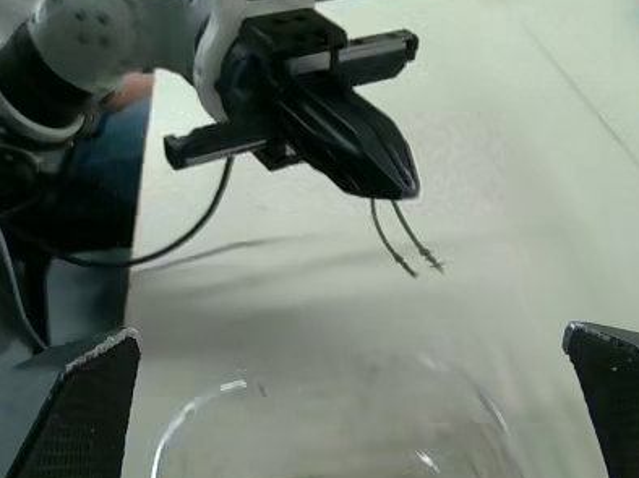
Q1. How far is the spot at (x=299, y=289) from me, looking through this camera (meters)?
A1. 0.438 meters

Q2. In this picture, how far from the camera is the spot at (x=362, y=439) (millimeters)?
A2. 344 millimeters

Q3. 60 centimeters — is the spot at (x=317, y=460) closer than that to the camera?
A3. Yes

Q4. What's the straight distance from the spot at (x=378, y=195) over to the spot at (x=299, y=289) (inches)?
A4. 7.4 inches

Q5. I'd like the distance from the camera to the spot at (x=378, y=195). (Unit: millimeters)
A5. 260 millimeters

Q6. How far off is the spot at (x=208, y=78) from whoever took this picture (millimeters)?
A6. 295 millimeters

